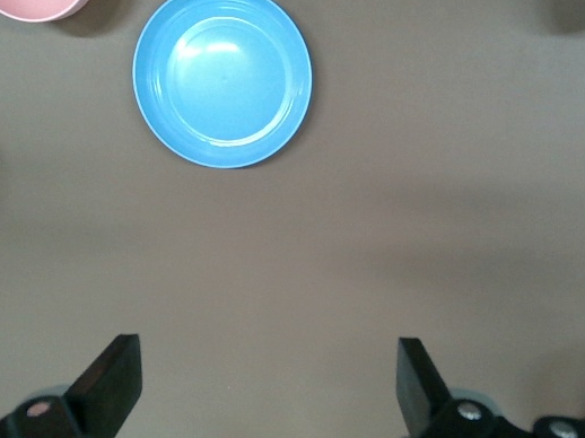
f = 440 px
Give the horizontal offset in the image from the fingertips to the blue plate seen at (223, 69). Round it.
From here, 8 centimeters to the left.
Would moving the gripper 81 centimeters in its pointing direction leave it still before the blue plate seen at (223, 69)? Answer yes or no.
no
